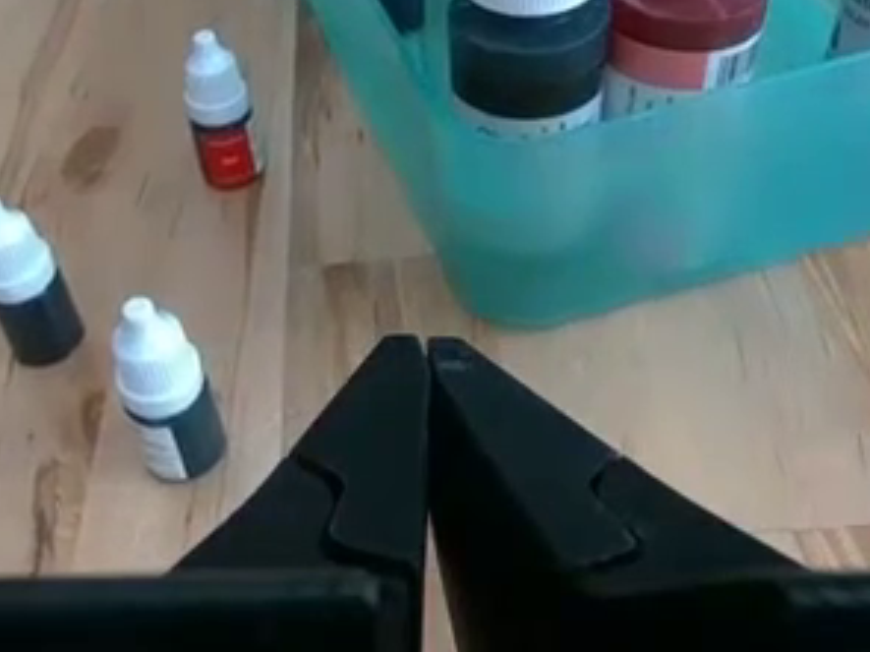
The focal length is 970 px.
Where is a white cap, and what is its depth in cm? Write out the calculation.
Position in the image: (157, 358)
Edge pixels: (157, 308), (157, 417)
Size in pixels = 417 - 308 = 109 px
Real size ≈ 2.3 cm
Depth = focal length * real size / size in pixels = 970 * 2.3 / 109 = 20.5 cm
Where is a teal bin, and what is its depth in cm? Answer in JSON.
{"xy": [591, 219], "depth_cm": 20.7}
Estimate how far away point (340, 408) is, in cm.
8.4
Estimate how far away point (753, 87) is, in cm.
19.3
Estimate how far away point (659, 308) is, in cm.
24.0
